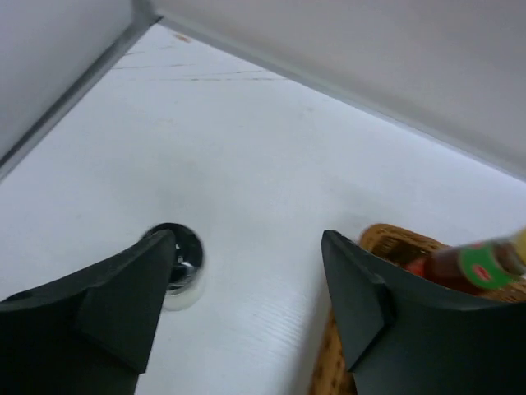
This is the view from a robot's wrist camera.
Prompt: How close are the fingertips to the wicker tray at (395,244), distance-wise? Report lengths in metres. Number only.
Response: 0.288

